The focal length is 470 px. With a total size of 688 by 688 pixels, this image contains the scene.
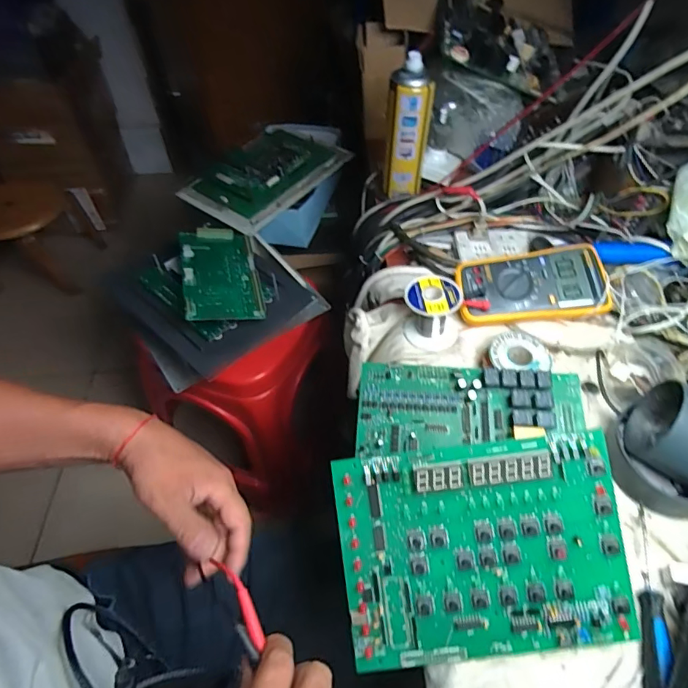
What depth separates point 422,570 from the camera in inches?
15.16

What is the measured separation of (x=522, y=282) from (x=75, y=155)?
1.409 meters

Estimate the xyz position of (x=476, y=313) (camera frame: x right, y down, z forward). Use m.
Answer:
(0.161, -0.038, 0.564)

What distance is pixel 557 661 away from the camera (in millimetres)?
381

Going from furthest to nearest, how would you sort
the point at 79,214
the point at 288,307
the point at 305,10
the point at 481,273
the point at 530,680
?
the point at 79,214, the point at 305,10, the point at 288,307, the point at 481,273, the point at 530,680

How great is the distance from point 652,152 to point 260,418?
0.731m

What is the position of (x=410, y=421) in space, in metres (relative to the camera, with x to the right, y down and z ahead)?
(0.068, 0.077, 0.487)

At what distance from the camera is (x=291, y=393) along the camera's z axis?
2.961ft

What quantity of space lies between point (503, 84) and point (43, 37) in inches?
46.71

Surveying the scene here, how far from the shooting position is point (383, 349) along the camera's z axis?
0.582 m

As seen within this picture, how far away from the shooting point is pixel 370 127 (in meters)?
0.846

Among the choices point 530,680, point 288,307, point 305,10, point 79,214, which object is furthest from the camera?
point 79,214

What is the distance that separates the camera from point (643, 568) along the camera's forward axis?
426mm

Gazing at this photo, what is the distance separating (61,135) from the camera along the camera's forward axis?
1359 mm

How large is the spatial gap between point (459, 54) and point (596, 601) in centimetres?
72.4

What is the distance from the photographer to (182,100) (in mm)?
1676

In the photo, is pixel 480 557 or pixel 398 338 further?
pixel 398 338

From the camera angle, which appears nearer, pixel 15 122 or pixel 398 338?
pixel 398 338

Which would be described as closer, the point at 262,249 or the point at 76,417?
the point at 76,417

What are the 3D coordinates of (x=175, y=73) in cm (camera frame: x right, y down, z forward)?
(-57.8, -93.6, 158.0)

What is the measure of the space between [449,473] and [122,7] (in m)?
1.698

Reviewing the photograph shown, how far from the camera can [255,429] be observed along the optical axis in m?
0.866

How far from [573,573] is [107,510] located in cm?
112.0
